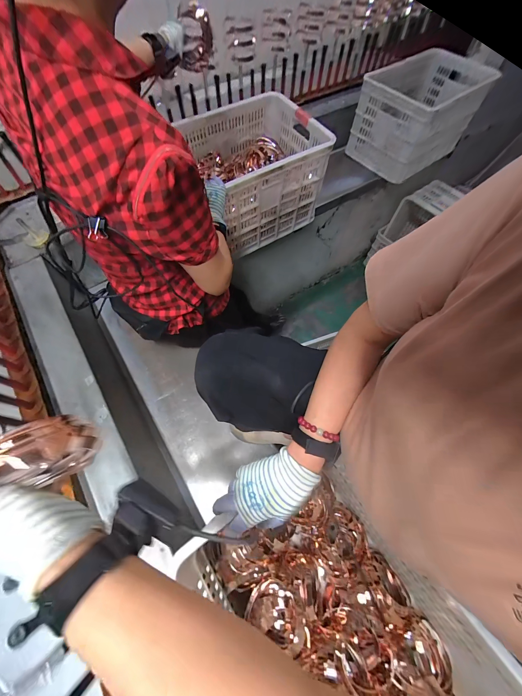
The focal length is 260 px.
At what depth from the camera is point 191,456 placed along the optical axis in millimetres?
689

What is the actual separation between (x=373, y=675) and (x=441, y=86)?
181.4cm

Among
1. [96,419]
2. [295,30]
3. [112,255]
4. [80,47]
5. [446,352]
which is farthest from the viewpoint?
[295,30]

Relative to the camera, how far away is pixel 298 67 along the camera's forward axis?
872 mm

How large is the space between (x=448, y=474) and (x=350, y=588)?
0.524m

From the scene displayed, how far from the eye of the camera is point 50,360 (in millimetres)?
605

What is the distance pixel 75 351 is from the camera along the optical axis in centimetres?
60.7

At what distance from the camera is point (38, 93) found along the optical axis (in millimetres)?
313

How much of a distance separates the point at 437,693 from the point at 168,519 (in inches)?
26.38

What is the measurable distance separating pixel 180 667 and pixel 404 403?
0.807 ft

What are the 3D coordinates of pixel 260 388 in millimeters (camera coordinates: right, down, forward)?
(-1, 59, 372)

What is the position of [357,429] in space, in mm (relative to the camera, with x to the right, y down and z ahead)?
(130, 111, 345)

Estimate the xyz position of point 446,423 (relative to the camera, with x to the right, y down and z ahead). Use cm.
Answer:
(14.3, 5.9, 19.7)

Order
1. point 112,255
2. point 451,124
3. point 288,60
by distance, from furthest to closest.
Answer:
point 451,124 > point 288,60 > point 112,255

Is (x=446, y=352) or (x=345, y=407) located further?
(x=345, y=407)

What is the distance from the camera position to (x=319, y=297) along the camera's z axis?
1.559m

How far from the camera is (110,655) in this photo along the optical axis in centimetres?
16.7

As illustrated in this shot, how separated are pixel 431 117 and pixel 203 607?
1332mm

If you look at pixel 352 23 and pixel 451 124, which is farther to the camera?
pixel 451 124

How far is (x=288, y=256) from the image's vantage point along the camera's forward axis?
3.991 feet

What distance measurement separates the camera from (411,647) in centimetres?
50.8

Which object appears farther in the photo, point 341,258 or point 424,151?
point 341,258

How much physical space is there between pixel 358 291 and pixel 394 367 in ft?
4.512
